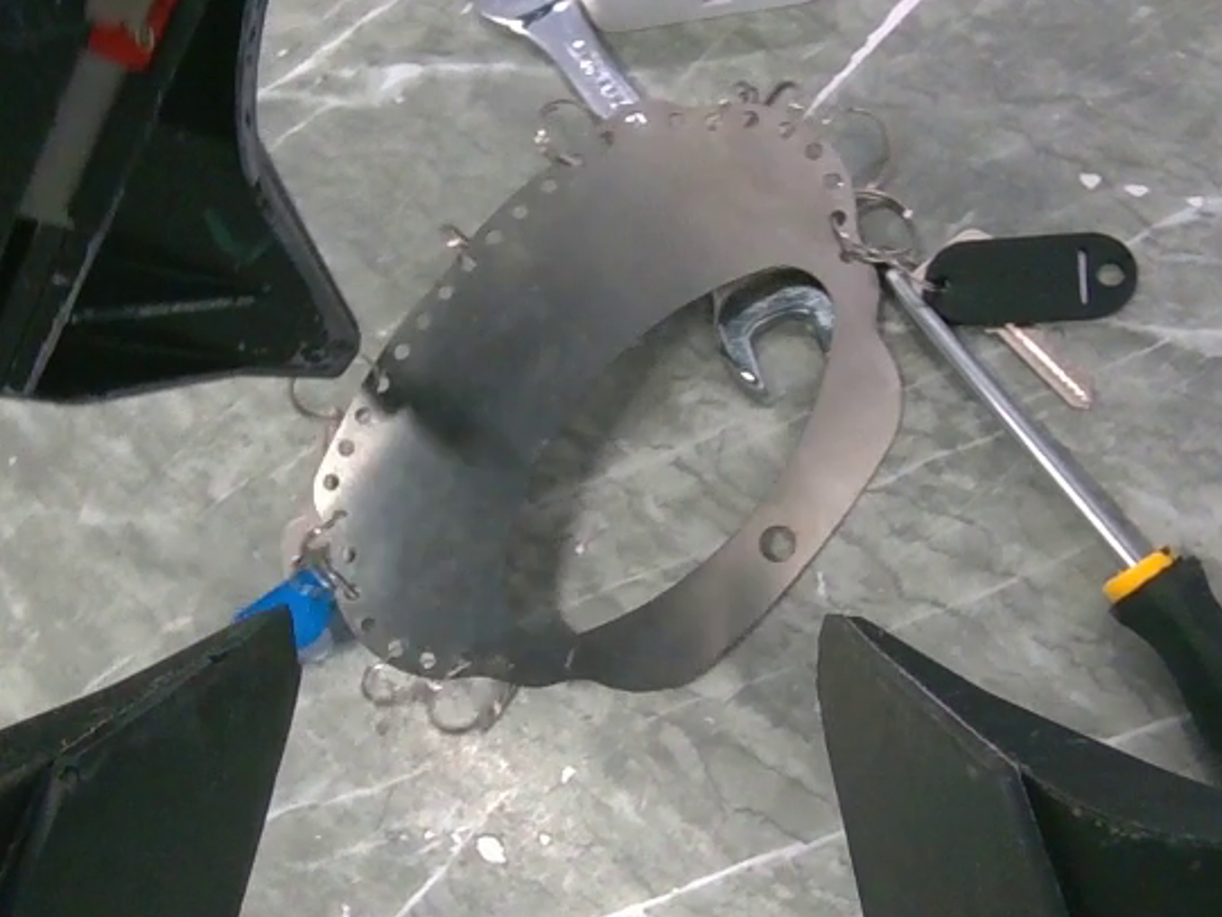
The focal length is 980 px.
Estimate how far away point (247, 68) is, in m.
0.15
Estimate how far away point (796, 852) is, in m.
0.23
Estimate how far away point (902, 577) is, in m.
0.24
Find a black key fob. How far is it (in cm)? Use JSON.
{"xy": [1053, 276], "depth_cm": 23.6}
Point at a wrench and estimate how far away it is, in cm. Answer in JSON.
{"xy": [568, 44], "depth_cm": 29.0}
